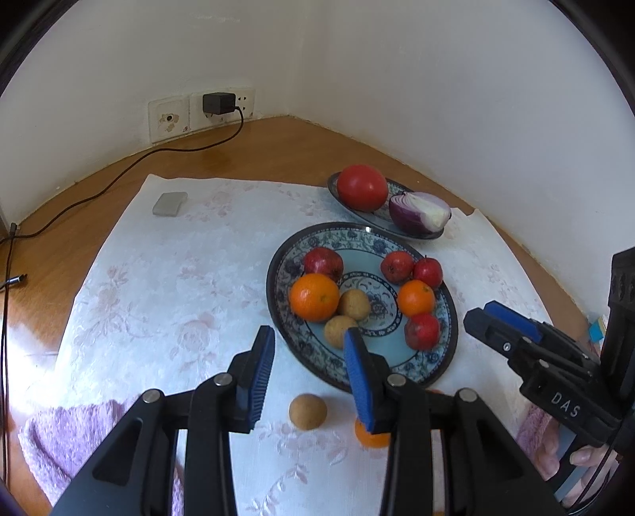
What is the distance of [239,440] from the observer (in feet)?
0.389

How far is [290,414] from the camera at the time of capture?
0.126 metres

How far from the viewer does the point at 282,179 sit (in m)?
0.333

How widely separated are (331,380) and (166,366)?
0.366 feet

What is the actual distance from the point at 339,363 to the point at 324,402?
0.034 m

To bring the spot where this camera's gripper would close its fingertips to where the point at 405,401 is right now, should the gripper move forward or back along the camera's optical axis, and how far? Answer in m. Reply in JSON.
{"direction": "back", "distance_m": 0.065}

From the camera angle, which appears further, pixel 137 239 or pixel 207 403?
pixel 137 239

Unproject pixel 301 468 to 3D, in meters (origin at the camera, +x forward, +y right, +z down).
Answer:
(0.114, -0.003, 0.122)

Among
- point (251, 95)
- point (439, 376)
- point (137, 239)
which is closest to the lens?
point (439, 376)

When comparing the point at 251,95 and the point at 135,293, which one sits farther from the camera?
the point at 251,95

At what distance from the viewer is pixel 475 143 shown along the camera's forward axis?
1.236 feet

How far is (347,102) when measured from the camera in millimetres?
498

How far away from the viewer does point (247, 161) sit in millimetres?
355

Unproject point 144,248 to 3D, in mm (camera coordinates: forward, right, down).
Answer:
(198, -157, -22)

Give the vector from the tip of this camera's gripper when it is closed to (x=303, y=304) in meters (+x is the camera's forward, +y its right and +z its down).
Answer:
(0.030, -0.002, -0.013)

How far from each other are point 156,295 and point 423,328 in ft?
0.692

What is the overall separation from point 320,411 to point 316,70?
2.316 feet

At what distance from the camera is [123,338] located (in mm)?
140

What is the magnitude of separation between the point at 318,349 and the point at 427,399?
10.5 cm

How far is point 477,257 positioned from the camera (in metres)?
0.302

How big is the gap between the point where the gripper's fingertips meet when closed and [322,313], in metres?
0.036

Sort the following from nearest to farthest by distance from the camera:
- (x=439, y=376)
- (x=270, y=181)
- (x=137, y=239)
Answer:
(x=439, y=376)
(x=137, y=239)
(x=270, y=181)

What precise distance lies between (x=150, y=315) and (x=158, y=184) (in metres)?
0.205

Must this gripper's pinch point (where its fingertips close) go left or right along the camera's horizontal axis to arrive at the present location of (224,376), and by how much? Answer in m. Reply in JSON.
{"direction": "left", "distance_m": 0.030}

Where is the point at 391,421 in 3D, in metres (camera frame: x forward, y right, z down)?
(0.063, 0.027, 0.047)

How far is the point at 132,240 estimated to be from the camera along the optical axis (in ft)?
0.662

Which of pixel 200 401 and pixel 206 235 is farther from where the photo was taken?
pixel 206 235
